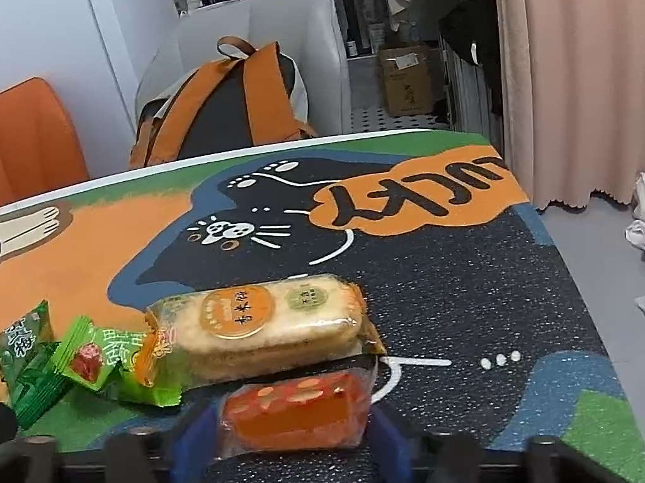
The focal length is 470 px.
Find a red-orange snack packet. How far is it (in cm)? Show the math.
Location: (296, 410)
Opposite edges: (293, 379), (298, 451)
Apparent size = √((298 − 293)² + (451 − 379)²) = 72 px
True size ≈ 2.2 cm
Depth = focal length × true size ÷ apparent size = 470 × 2.2 ÷ 72 = 14.4 cm
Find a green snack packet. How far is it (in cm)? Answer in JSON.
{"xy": [26, 365], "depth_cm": 19.8}
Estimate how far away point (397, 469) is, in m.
0.10
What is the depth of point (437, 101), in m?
2.52
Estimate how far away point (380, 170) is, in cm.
34.7
